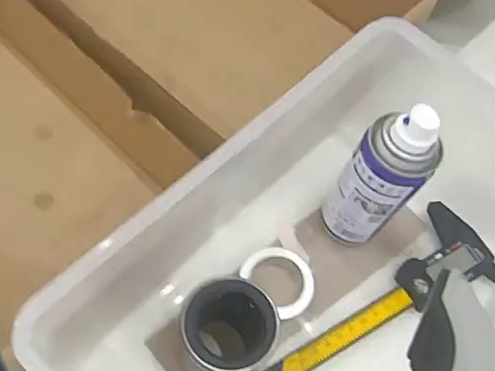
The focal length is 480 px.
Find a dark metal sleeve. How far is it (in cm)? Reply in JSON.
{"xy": [228, 337], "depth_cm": 27.1}
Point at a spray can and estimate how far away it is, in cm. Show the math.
Position in the image: (380, 180)
Edges: (356, 147), (410, 198)
Apparent size = √((410 - 356)² + (198 - 147)²) = 74 px
Physical size ≈ 4.1 cm
Depth = focal length · physical size / apparent size = 480 · 4.1 / 74 = 26.6 cm
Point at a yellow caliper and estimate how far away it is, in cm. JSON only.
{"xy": [344, 333], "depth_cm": 30.7}
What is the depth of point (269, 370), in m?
0.30
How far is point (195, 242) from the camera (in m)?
0.33
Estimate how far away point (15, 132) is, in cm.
35.9
